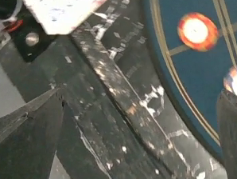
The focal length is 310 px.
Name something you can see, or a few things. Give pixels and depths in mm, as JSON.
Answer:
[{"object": "table", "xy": [118, 61], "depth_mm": 425}]

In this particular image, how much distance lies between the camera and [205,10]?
0.365m

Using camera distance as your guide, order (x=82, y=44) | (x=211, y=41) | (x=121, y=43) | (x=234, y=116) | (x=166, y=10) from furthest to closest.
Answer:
1. (x=82, y=44)
2. (x=121, y=43)
3. (x=166, y=10)
4. (x=211, y=41)
5. (x=234, y=116)

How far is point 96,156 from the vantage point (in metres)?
0.445

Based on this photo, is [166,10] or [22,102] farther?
[22,102]

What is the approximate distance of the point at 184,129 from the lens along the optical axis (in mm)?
391

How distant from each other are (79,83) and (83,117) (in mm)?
49

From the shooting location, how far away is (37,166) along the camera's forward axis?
121 millimetres

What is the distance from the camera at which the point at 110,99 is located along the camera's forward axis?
43.9cm

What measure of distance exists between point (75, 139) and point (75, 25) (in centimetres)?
24.7

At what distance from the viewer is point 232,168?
0.407 feet

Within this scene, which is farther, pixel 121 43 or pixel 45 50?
pixel 45 50

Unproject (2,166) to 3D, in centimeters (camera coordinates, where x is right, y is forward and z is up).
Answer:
(-3.2, 9.2, -2.1)

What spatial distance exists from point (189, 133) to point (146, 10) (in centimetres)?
16.5

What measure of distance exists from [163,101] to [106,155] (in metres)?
0.112

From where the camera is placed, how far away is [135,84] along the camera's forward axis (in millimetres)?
416

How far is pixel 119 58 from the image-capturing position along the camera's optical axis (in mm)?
424

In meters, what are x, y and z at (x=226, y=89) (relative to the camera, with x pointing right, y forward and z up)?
(0.123, 0.349, 0.000)
